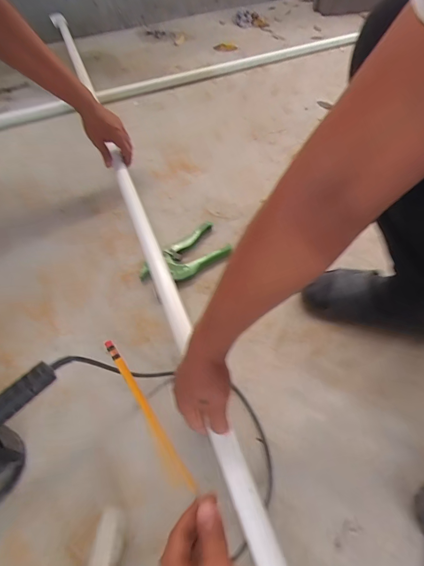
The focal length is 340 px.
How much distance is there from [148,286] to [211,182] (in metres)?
0.395

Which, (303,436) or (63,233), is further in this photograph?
(63,233)

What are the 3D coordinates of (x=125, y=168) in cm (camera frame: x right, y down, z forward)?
(-21.2, -28.0, 83.0)

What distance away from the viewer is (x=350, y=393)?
1.800 ft

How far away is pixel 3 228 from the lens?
755 millimetres

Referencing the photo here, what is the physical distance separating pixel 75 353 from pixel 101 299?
114 millimetres

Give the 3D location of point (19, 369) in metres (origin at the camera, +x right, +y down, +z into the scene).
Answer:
(-0.320, 0.143, 0.567)

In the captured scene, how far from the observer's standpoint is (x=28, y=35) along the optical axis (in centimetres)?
64.8

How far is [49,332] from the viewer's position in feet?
1.978

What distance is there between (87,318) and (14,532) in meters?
0.317

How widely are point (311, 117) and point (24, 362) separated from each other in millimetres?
1103

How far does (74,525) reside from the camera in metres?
0.441

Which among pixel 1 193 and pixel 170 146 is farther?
pixel 170 146

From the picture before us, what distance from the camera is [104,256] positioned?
73.9cm

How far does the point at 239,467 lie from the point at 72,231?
0.617 metres

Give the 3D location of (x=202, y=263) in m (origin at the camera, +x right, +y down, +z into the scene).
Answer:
(-0.019, -0.040, 0.697)

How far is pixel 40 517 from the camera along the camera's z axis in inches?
17.49

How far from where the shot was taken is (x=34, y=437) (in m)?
0.506

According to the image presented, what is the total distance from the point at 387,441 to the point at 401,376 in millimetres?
115

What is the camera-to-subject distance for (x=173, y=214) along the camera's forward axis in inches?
32.48

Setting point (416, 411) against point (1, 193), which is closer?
point (416, 411)

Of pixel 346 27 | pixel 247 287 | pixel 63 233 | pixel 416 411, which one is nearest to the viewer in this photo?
pixel 247 287

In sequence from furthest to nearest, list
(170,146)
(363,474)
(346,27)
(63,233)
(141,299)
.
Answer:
1. (346,27)
2. (170,146)
3. (63,233)
4. (141,299)
5. (363,474)
